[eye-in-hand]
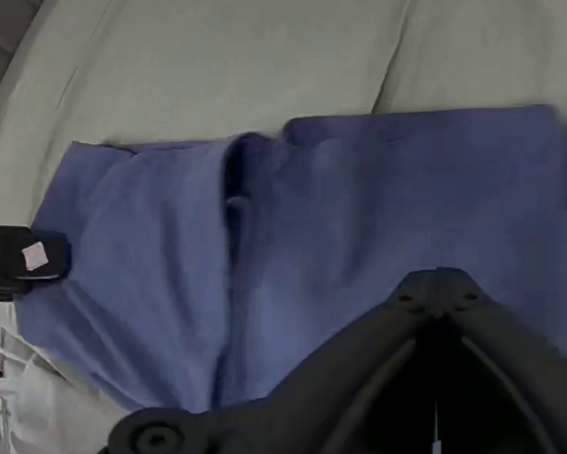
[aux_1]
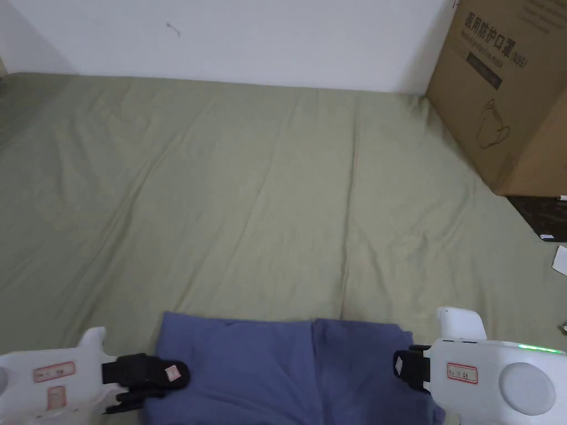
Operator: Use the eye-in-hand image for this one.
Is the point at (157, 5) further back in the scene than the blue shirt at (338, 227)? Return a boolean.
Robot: True
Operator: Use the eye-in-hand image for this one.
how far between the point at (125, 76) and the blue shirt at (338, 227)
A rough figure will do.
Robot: Roughly 32 cm
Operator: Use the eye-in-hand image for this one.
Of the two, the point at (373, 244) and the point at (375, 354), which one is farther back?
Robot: The point at (373, 244)
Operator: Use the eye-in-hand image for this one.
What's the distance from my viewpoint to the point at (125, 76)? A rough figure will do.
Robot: Roughly 40 cm
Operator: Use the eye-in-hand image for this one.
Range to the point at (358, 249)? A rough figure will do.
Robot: Roughly 19 cm
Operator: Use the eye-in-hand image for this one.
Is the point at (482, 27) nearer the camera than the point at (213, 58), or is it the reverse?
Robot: The point at (482, 27)
